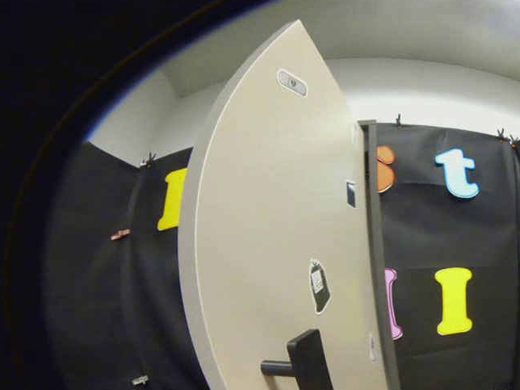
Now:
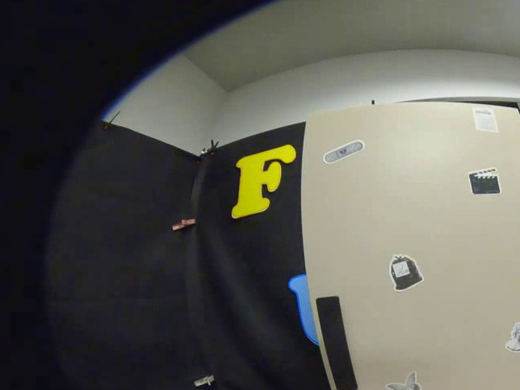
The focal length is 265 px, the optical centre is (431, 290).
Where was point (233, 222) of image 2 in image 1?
[159, 234]
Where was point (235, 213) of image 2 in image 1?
[160, 225]
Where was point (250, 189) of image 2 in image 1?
[174, 202]
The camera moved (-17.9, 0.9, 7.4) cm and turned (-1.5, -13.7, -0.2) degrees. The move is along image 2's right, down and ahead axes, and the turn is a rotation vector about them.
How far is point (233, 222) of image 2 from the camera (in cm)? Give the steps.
Match in image 1: (159, 234)
Lens distortion: too large to triangulate
Depth ≈ 75.8 cm
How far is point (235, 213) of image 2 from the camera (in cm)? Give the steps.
Match in image 1: (160, 225)
Lens distortion: too large to triangulate
Depth ≈ 75.4 cm
